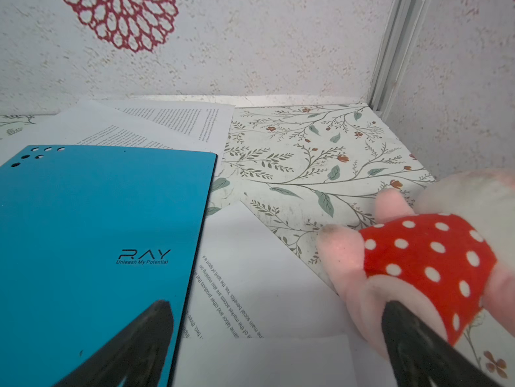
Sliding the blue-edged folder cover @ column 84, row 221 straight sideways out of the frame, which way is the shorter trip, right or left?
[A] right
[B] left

B

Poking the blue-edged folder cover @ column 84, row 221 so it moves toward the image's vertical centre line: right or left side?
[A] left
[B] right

A

